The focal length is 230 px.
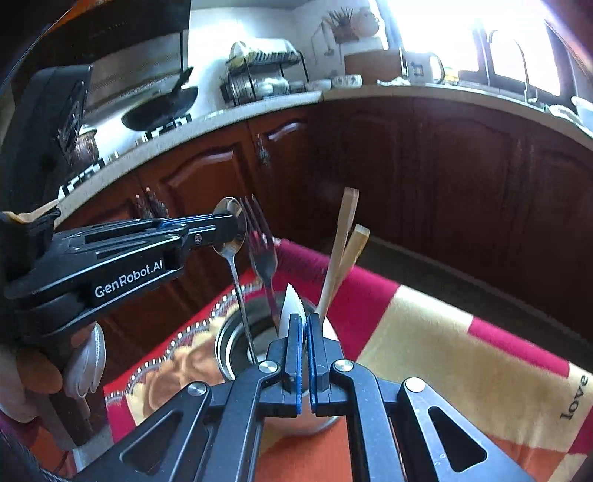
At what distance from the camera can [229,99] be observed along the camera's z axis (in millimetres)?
992

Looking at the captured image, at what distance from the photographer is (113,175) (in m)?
0.42

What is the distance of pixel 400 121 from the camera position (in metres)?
0.64

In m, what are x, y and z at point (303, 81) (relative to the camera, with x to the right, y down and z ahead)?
(0.031, -1.128, 1.088)

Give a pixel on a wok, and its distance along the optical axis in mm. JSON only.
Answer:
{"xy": [162, 111], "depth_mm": 561}

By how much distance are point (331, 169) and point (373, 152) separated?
254 millimetres

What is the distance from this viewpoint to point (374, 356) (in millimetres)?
226

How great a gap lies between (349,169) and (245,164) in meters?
0.48

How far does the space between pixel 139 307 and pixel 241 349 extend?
663 millimetres

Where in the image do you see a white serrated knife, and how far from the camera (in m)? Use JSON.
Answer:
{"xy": [291, 305], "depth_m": 0.137}

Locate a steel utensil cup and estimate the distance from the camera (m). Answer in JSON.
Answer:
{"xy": [227, 342], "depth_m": 0.162}

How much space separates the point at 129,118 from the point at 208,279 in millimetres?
694

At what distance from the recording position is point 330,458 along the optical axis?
0.16 m

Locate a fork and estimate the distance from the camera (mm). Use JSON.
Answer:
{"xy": [261, 255], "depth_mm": 167}

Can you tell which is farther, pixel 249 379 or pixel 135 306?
pixel 135 306

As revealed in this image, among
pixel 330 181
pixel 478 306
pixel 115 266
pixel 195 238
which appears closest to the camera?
pixel 115 266

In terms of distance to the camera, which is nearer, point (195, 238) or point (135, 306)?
point (195, 238)

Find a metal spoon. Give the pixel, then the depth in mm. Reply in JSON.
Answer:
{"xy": [229, 252], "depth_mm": 163}

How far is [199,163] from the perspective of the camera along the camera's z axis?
0.61 m

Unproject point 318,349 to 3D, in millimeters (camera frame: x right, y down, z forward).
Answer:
(8, 36, 90)

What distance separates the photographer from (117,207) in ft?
1.57

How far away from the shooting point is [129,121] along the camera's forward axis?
540 mm
